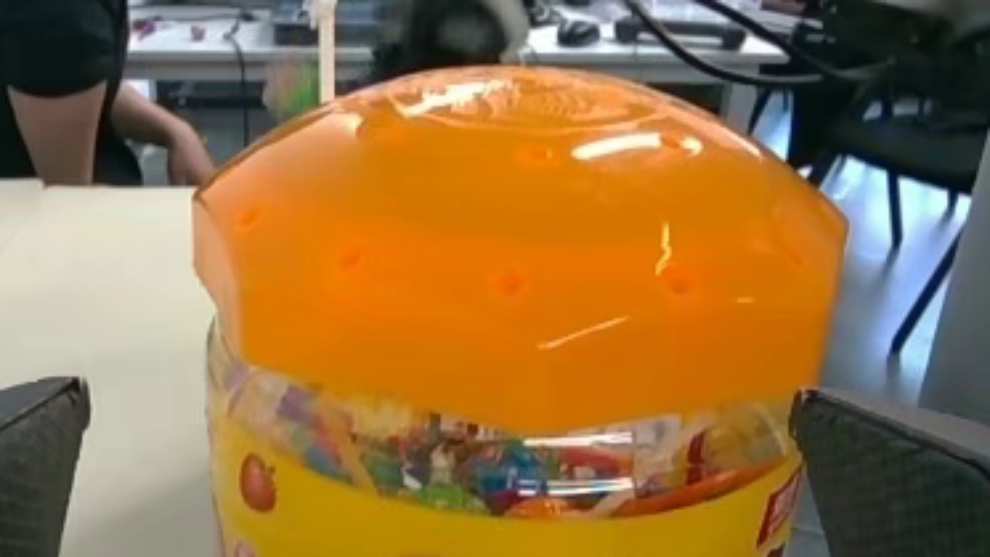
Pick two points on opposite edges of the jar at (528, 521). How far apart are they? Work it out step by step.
Physical span ≈ 11.5 cm
Opposite edges: (216, 521), (792, 521)
Span in the image = 792 − 216 = 576 px
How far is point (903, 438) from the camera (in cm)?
8.3
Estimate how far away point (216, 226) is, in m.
0.209
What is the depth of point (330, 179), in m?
0.194
